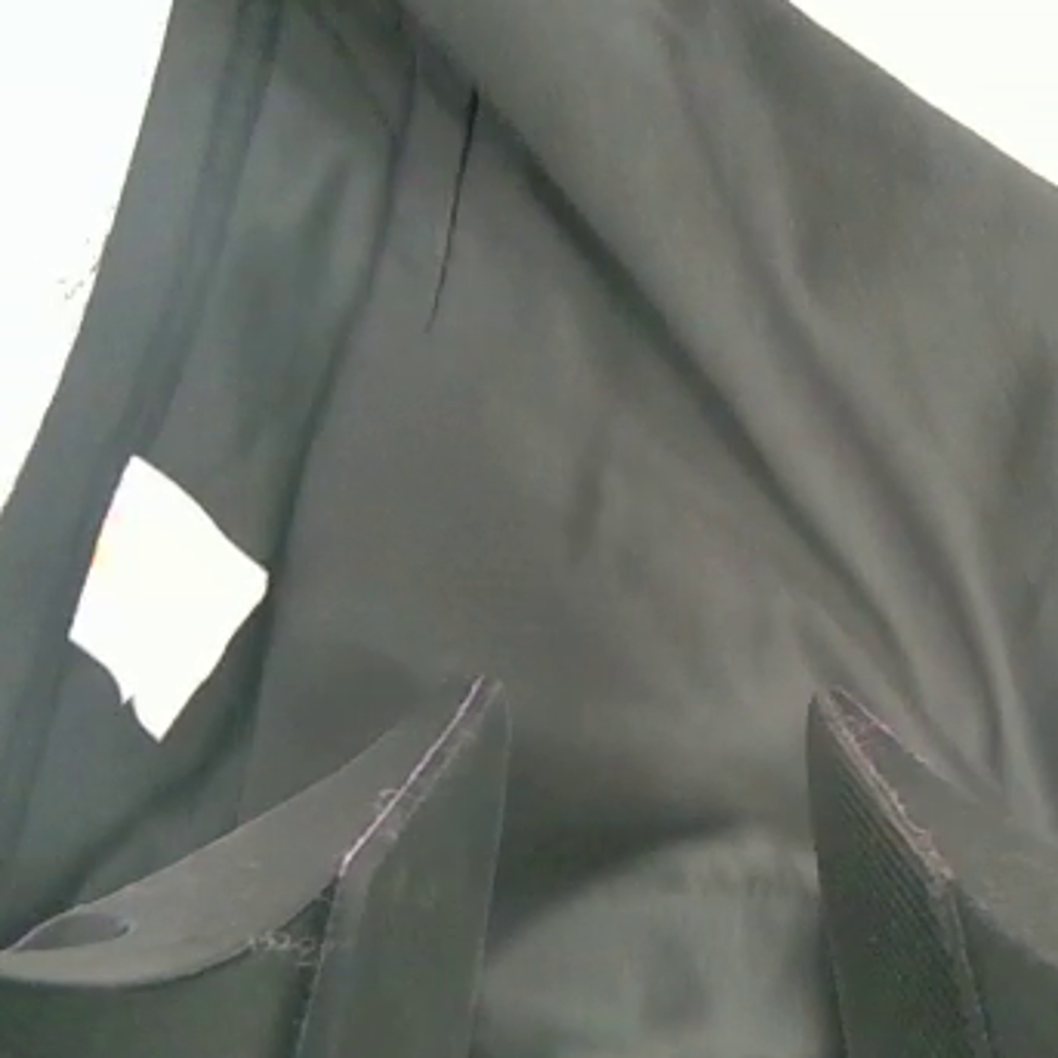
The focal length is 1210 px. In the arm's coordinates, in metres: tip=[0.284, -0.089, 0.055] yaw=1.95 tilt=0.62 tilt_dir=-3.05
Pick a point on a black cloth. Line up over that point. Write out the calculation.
Black cloth: pixel (615, 362)
Where the gripper would land: (623, 666)
Error right in the image ≈ 0.001 m
Error up in the image ≈ 0.038 m
Image right, in the arm's axes = (cos(yaw), sin(yaw)) = (cos(1.95), sin(1.95)) = (-0.370, 0.929)
Image up, in the arm's axes = (-sin(yaw), cos(yaw)) = (-0.929, -0.370)
Move = error right * image right + error up * image up = 0.001 * (-0.370, 0.929) + 0.038 * (-0.929, -0.370) = (-0.036, -0.013) m
Goal = tip + move = (0.284, -0.089) + (-0.036, -0.013) = (0.248, -0.102) m
Distance to move = sqrt((-0.036)^2 + (-0.013)^2) = 0.038 m
Lined up before the move (within 0.02 m)? 0.038 >= 0.02, so no
